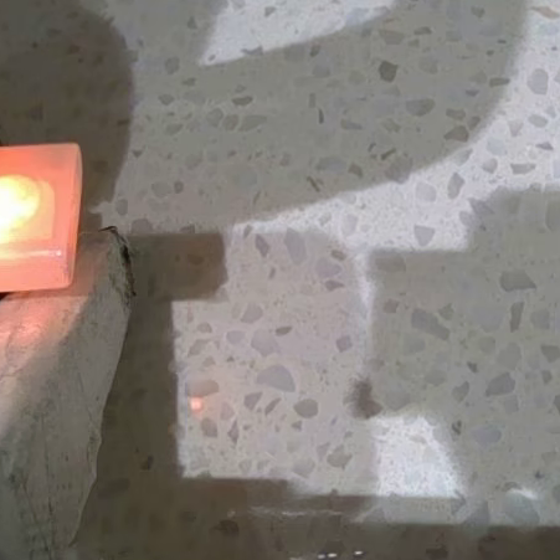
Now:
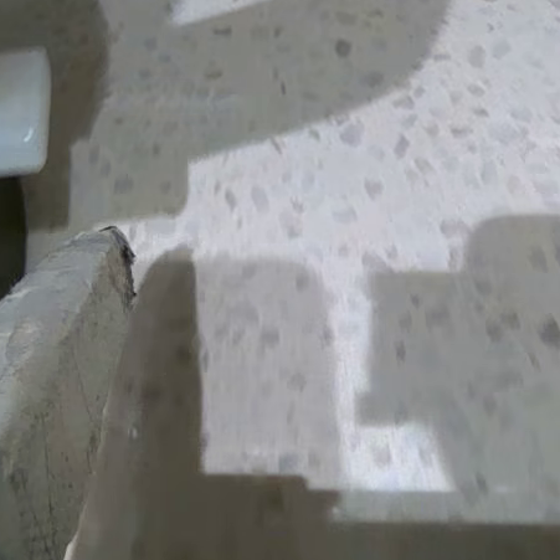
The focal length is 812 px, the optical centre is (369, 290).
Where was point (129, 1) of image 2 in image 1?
[149, 16]
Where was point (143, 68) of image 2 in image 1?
[164, 92]
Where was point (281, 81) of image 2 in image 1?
[317, 107]
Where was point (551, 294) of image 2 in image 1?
out of view
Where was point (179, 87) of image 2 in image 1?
[203, 113]
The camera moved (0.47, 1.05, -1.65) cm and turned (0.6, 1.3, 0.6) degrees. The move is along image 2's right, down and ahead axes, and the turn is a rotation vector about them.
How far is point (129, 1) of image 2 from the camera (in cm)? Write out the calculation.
Match in image 1: (149, 16)
Lens distortion: small
Without the rotation = (149, 16) rotated by (-0.6, -1.3, -0.6) degrees = (127, 26)
Disparity in y = 26 - 1 = 25 px
Pixels from centre = 26 - 290 = -264 px
Depth = (focal length * move down - pixels from centre * move ahead) / disparity = (812 * 1.05 - (-264) * (-1.65)) / 25 = (852.6 - 435.6) / 25 = 417 / 25 = 16.7 cm
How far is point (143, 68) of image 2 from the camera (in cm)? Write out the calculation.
Match in image 1: (164, 92)
Lens distortion: small
Without the rotation = (164, 92) rotated by (-0.6, -1.3, -0.6) degrees = (143, 102)
Disparity in y = 102 - 68 = 34 px
Pixels from centre = 102 - 290 = -188 px
Depth = (focal length * move down - pixels from centre * move ahead) / disparity = (812 * 1.05 - (-188) * (-1.65)) / 34 = (852.6 - 310.2) / 34 = 542.4 / 34 = 16.0 cm
